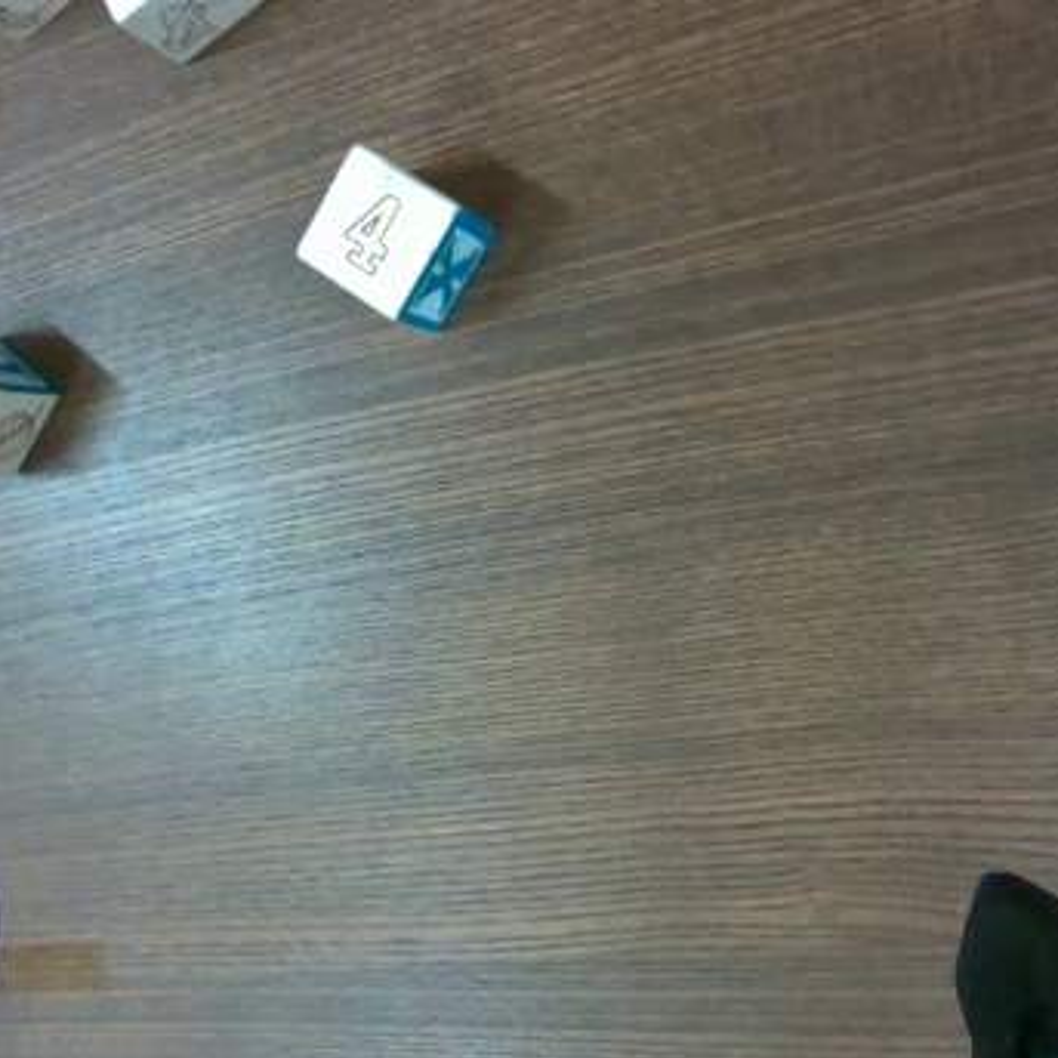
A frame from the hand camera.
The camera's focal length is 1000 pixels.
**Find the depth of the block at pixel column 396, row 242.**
about 23 centimetres

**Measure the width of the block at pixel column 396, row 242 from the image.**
about 4 centimetres

